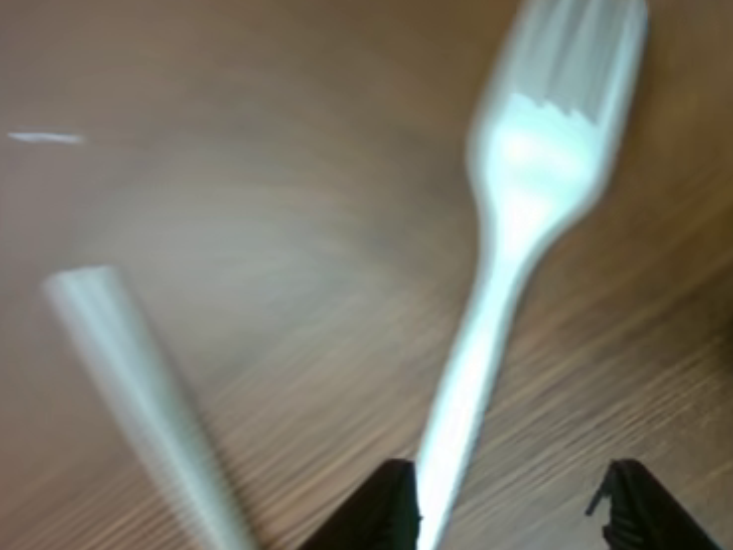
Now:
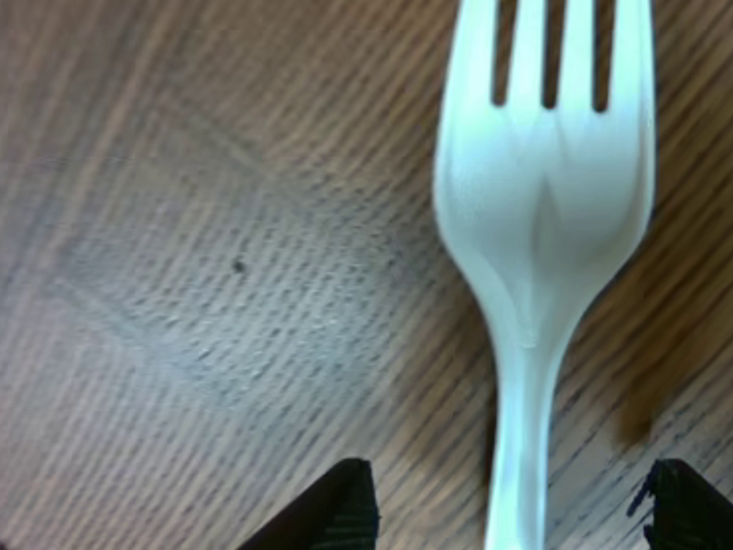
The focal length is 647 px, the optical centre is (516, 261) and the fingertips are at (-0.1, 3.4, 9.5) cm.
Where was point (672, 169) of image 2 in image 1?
[624, 171]
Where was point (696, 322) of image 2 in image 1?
[615, 267]
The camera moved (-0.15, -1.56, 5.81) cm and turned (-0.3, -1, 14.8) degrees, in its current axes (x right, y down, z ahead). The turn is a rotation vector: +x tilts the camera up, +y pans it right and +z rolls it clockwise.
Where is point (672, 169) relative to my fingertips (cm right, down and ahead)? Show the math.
In image 1: (624, 171)
Lens distortion: small
With the camera's turn undone = (624, 171) rotated by (0.3, 1, -14.8) degrees = (608, 141)
Disparity in x = 608 - 672 = -64 px
Pixels from centre = 608 - 516 = 92 px
Depth = (focal length × move right - pixels from centre × move ahead) / disparity = (647 × (-0.15) - 92 × 5.81) / (-64) = (-97.05 - 534.52) / (-64) = -631.57 / (-64) = 9.9 cm
Right of the camera = (x - centre x) × depth / focal length = (672 - 516) × 9.9 / 647 = 2.4 cm
Down from the camera = (y - centre y) × depth / focal length = (169 - 261) × 9.9 / 647 = -1.4 cm
From the fingertips = (right, down, depth) - fingertips = (2.4, -1.4, 9.9) - (-0.1, 3.4, 9.5) = (2.5, -4.8, 0.4) cm
Between the fingers? no
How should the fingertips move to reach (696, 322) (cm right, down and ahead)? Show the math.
In image 1: (615, 267)
Lens distortion: small
With the camera's turn undone = (615, 267) rotated by (0.3, 1, -14.8) degrees = (624, 237)
Disparity in y = 237 - 322 = -85 px
Pixels from centre = 237 - 261 = -24 px
Depth = (focal length × move down - pixels from centre × move ahead) / disparity = (647 × (-1.56) - (-24) × 5.81) / (-85) = (-1009.32 - (-139.44)) / (-85) = -869.88 / (-85) = 10.2 cm
Right of the camera = (x - centre x) × depth / focal length = (696 - 516) × 10.2 / 647 = 2.8 cm
Down from the camera = (y - centre y) × depth / focal length = (322 - 261) × 10.2 / 647 = 1.0 cm
From the fingertips = (right, down, depth) - fingertips = (2.8, 1.0, 10.2) - (-0.1, 3.4, 9.5) = (2.9, -2.4, 0.7) cm
Between the fingers? no
